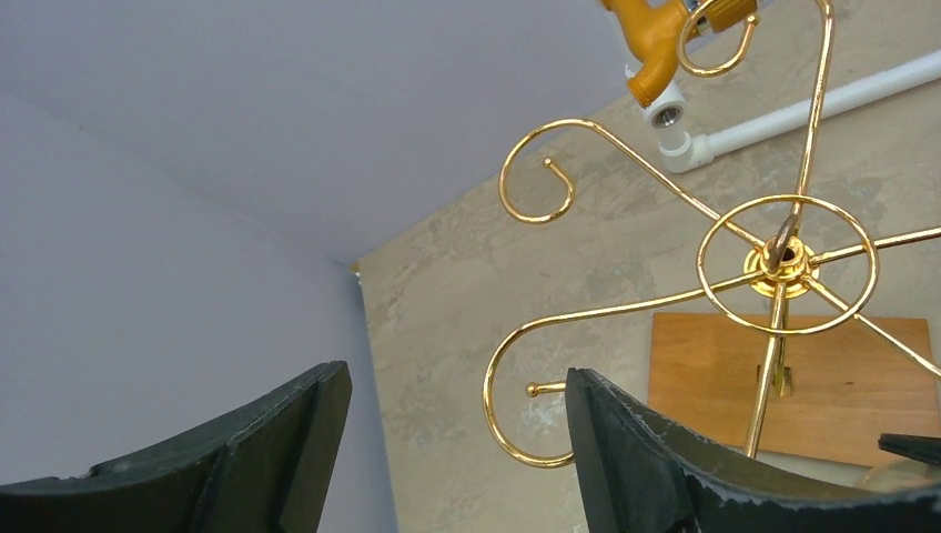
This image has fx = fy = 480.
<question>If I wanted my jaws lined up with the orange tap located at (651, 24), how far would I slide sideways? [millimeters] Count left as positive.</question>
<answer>-107</answer>
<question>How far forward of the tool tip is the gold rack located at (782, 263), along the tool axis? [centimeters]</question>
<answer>3.3</answer>
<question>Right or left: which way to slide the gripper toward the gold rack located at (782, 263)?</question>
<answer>right</answer>
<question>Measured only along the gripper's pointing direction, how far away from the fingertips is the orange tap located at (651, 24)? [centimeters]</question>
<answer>20.2</answer>
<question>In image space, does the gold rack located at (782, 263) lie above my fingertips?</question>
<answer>yes</answer>
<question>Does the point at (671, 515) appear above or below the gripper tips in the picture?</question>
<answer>below</answer>
